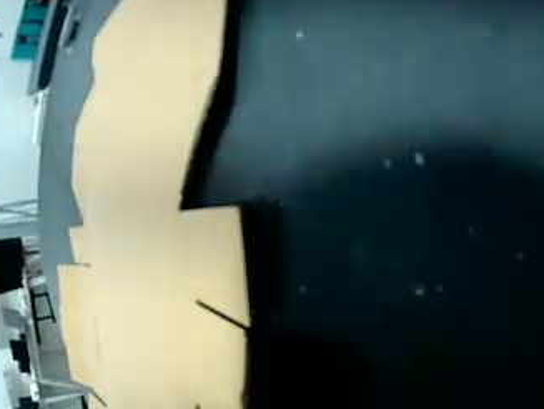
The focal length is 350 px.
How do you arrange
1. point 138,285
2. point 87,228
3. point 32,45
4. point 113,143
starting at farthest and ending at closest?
point 32,45 > point 87,228 > point 113,143 > point 138,285

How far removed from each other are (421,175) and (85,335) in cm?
30.6

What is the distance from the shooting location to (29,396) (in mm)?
2957

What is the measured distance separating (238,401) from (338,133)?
0.309 ft

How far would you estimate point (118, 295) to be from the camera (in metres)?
0.196

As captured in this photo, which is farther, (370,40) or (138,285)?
(138,285)

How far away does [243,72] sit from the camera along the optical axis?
0.126 metres

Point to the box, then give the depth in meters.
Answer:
(142, 258), 0.170 meters

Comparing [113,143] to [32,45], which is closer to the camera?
[113,143]

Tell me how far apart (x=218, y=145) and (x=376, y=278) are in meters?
0.081

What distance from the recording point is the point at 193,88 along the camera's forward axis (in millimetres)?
140

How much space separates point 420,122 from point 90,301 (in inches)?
10.61

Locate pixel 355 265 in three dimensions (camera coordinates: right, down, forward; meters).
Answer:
(0.022, 0.015, 0.087)

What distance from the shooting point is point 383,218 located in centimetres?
8.3

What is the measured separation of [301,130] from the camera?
104 millimetres

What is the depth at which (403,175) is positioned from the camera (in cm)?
7.9

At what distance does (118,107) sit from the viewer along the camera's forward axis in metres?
0.203

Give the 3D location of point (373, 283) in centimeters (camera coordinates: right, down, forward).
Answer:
(2.5, 1.9, 8.3)
